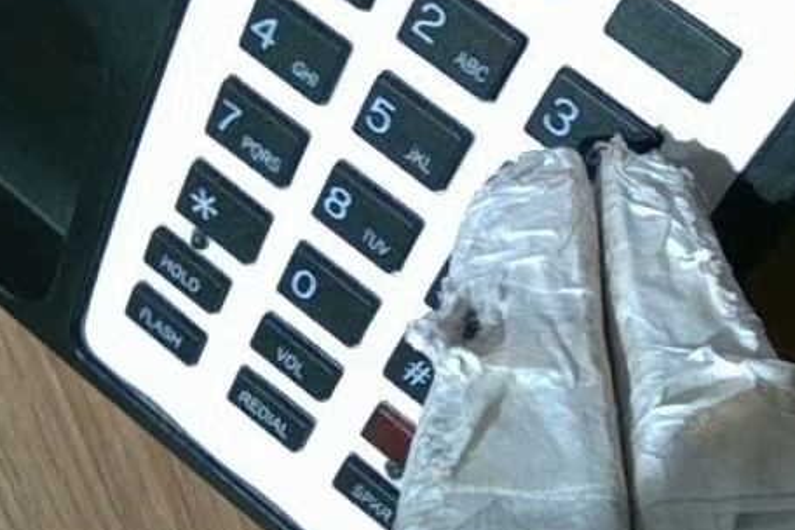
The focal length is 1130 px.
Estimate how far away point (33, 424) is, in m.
0.243
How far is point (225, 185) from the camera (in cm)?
15.9
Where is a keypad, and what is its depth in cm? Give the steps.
Location: (454, 33)
Edges: (411, 4), (509, 71)
Size in pixels = sqrt((509 - 411)^2 + (71 - 4)^2) = 119 px
Actual size: about 1.4 cm
Depth = focal length * actual size / size in pixels = 1130 * 1.4 / 119 = 13.3 cm
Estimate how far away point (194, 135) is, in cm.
15.9
